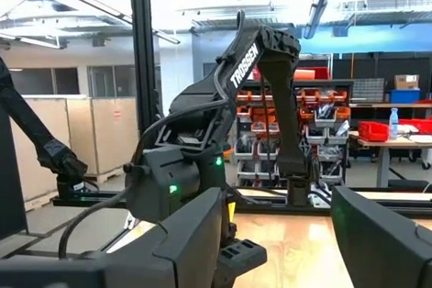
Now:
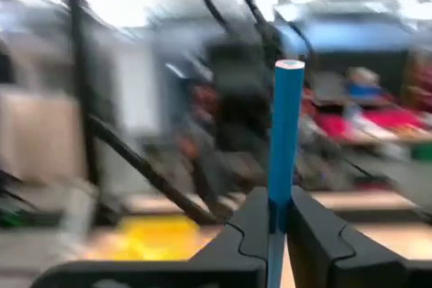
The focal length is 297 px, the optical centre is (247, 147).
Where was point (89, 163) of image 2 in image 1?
hidden
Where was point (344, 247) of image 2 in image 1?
on the gripper
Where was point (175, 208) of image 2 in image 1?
hidden
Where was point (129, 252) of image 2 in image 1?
hidden
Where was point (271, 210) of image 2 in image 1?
on the gripper
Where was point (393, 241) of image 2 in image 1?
hidden
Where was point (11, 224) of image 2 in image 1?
[78, 198]
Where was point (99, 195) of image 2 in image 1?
hidden
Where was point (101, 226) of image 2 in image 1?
hidden
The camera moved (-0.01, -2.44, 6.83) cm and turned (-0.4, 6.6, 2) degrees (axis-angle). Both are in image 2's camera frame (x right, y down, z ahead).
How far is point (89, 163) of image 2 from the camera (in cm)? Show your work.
Same point in image 1: hidden, so can't triangulate
Estimated depth ≈ 60.3 cm
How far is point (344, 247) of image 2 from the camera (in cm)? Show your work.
Same point in image 1: it moves with the camera, so can't triangulate
Estimated depth ≈ 6.2 cm
